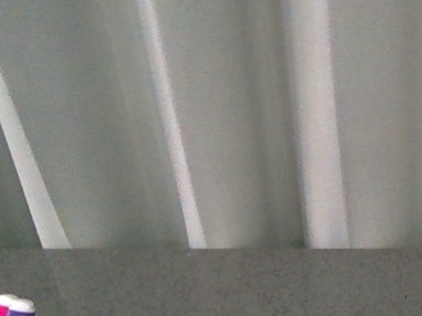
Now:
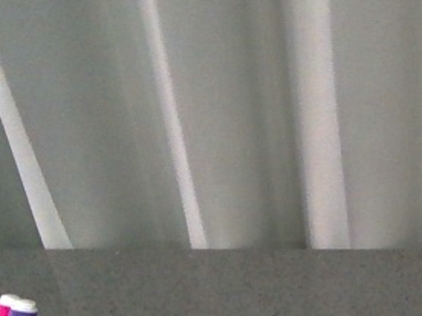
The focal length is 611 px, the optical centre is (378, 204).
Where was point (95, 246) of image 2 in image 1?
[94, 246]
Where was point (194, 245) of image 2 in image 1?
[193, 244]
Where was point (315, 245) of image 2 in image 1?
[314, 244]
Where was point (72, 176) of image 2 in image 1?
[71, 176]
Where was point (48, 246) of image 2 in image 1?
[46, 246]
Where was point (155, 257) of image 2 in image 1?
[153, 257]
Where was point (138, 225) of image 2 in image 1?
[137, 224]
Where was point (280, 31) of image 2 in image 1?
[278, 30]
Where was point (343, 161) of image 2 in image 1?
[341, 160]
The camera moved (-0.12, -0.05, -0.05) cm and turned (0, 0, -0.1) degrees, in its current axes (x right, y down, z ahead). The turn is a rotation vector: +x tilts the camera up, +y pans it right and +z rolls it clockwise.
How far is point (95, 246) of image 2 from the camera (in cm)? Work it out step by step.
Match in image 1: (94, 246)
Lens distortion: small
With the camera's turn undone = (94, 246) rotated by (0, 0, 0.1) degrees = (94, 246)
Parallax in x = 94 − 95 = -1 px, too small to triangulate
Depth ≈ 67.5 cm
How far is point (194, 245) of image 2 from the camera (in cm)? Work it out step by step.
Match in image 1: (193, 244)
Lens distortion: small
With the camera's turn undone = (193, 244) rotated by (0, 0, 0.1) degrees = (193, 244)
Parallax in x = 193 − 194 = -1 px, too small to triangulate
Depth ≈ 66.6 cm
